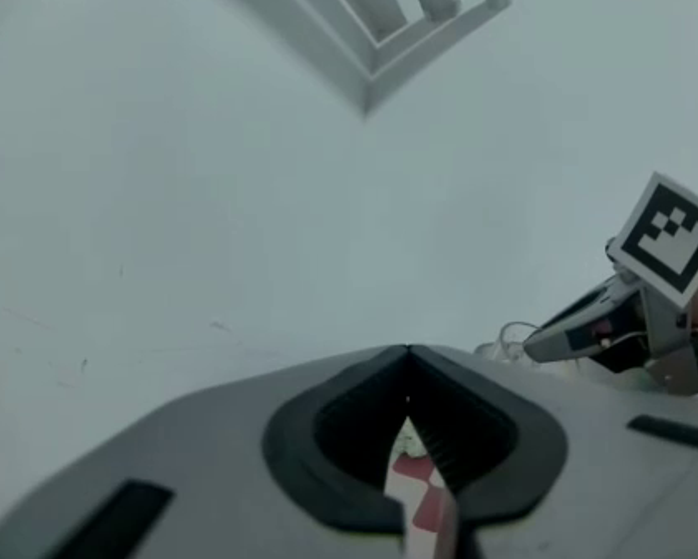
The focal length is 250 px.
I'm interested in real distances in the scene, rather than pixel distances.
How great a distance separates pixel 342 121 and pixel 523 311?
2.303ft

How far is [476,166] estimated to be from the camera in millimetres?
517

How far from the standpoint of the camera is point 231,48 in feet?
1.123

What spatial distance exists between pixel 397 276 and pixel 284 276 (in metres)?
0.290

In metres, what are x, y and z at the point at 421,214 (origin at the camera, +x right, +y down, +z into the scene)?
(0.188, -0.167, 0.615)

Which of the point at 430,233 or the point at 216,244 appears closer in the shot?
the point at 216,244

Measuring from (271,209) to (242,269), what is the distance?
0.441 ft

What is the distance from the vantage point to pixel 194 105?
0.336 metres

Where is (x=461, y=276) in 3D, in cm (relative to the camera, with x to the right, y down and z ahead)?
(27.0, -0.2, 56.5)

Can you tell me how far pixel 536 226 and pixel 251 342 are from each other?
0.665 meters

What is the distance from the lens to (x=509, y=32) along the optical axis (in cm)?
39.8

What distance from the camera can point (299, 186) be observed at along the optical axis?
0.563m

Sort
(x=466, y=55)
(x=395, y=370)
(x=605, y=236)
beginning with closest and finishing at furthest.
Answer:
(x=395, y=370) < (x=605, y=236) < (x=466, y=55)

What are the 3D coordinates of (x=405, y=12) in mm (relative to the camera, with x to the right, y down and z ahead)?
(143, -927, 555)

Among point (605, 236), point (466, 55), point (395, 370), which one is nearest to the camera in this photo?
point (395, 370)

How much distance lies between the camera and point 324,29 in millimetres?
487

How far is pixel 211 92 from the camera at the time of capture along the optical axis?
1.145 feet

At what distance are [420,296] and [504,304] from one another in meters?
0.213

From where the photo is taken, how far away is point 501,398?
0.209 feet

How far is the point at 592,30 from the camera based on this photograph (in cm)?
25.0

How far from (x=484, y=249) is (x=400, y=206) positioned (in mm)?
258

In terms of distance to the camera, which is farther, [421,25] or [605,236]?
[421,25]

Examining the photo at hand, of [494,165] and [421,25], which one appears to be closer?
[494,165]
